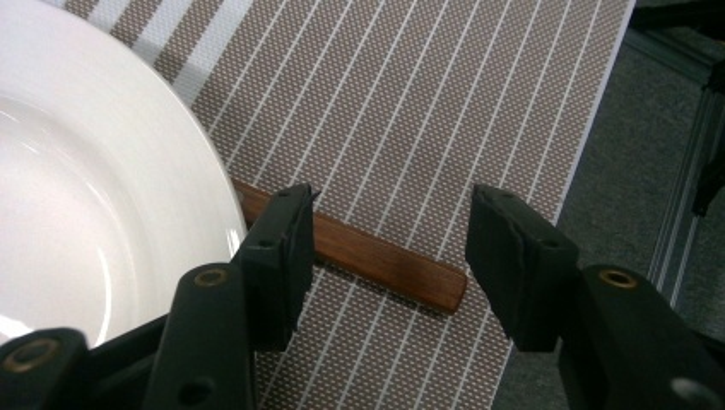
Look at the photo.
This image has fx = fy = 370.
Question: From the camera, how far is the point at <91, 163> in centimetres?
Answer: about 11.9 cm

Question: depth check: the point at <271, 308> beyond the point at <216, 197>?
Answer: no

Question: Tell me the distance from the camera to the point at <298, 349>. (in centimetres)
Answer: about 13.6 cm

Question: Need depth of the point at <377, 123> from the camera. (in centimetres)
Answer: about 15.2 cm

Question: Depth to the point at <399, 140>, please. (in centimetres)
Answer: about 15.2 cm

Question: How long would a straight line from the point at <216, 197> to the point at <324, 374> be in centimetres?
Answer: about 7.6 cm

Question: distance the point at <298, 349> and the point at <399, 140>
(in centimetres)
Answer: about 8.9 cm

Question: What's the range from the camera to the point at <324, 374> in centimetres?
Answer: about 13.5 cm

